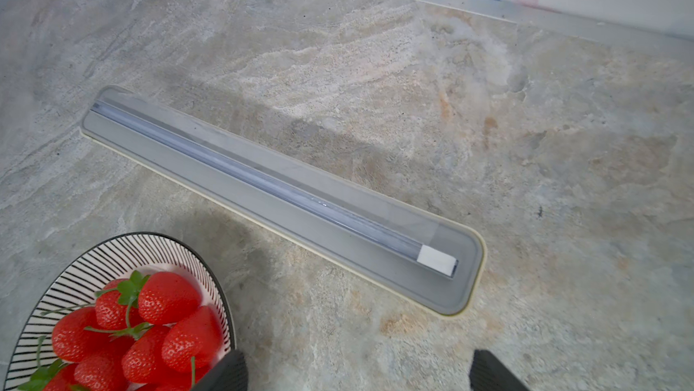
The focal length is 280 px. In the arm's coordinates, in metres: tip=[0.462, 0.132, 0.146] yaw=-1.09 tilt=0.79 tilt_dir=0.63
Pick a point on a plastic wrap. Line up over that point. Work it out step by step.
Plastic wrap: pixel (276, 188)
Going straight down, the gripper lands at: (390, 330)
Error right in the picture ≈ -0.075 m
Error up in the picture ≈ 0.091 m
Picture right, in the arm's axes = (cos(yaw), sin(yaw)) = (cos(-1.09), sin(-1.09)) = (0.462, -0.887)
Picture up, in the arm's axes = (-sin(yaw), cos(yaw)) = (0.887, 0.462)
Move = error right × picture right + error up × picture up = -0.075 × (0.462, -0.887) + 0.091 × (0.887, 0.462) = (0.046, 0.109) m
Goal = tip + move = (0.462, 0.132) + (0.046, 0.109) = (0.508, 0.241) m
Distance to move = √(0.046² + 0.109²) = 0.118 m
Already lined up (within 0.02 m)? 0.118 ≥ 0.02, so no
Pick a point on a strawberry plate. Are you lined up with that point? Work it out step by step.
Strawberry plate: pixel (114, 255)
Going straight down, the gripper lands at: (390, 330)
Error right in the picture ≈ -0.241 m
Error up in the picture ≈ 0.055 m
Picture right, in the arm's axes = (cos(yaw), sin(yaw)) = (cos(-1.09), sin(-1.09)) = (0.462, -0.887)
Picture up, in the arm's axes = (-sin(yaw), cos(yaw)) = (0.887, 0.462)
Move = error right × picture right + error up × picture up = -0.241 × (0.462, -0.887) + 0.055 × (0.887, 0.462) = (-0.063, 0.239) m
Goal = tip + move = (0.462, 0.132) + (-0.063, 0.239) = (0.399, 0.371) m
Distance to move = √((-0.063)² + 0.239²) = 0.247 m
Lined up (within 0.02 m)? 0.247 ≥ 0.02, so no
